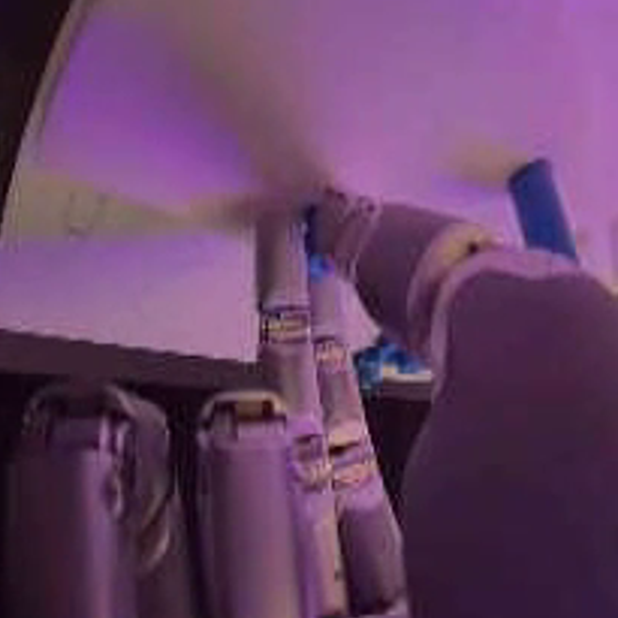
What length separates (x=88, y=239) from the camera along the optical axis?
0.137m

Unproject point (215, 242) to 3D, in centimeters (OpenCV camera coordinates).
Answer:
(-3.5, -2.0, 15.4)

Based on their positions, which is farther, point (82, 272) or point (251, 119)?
point (82, 272)

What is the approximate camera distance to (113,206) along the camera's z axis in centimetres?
12.7

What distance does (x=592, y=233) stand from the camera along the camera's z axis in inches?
7.16

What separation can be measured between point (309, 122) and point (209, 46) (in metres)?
0.034

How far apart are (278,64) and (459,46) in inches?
1.82

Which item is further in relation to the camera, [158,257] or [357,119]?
[158,257]

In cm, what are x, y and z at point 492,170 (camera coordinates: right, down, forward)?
(6.6, -4.3, 13.8)

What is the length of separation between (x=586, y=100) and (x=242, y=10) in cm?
10.8

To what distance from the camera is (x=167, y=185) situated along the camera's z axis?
124 mm

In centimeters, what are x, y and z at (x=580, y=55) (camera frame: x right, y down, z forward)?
(7.5, -6.4, 9.4)

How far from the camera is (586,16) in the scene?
8.4 centimetres

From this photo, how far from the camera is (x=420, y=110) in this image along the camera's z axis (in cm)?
11.3

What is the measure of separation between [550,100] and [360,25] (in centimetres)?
6.7

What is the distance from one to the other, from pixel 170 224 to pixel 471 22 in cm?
10.6

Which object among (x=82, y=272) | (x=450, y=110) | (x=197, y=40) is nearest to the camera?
(x=197, y=40)

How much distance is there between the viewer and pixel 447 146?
0.126 metres

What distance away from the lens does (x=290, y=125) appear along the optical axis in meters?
0.113

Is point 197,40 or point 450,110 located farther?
point 450,110

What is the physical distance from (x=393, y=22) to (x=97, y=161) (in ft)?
0.274

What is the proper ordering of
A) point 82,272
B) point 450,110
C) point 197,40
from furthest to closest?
1. point 82,272
2. point 450,110
3. point 197,40

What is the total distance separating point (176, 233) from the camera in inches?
5.69
